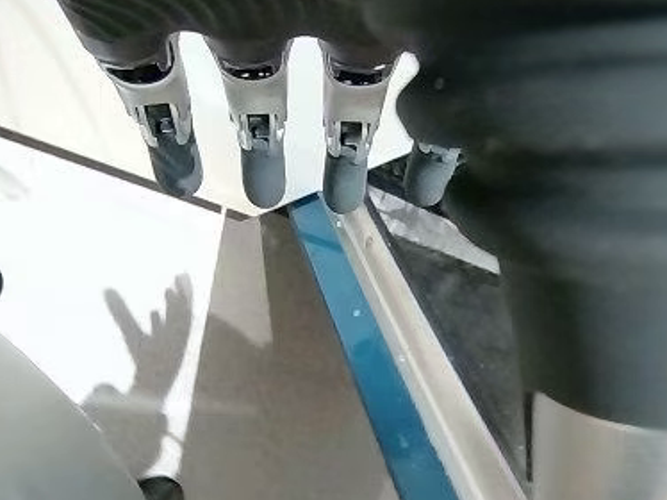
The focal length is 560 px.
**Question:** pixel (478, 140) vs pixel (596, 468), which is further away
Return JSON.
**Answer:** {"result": "pixel (596, 468)"}

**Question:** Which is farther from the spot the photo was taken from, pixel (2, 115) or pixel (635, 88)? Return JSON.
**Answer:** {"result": "pixel (2, 115)"}

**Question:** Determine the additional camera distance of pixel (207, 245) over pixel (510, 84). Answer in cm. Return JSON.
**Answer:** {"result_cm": 67.9}

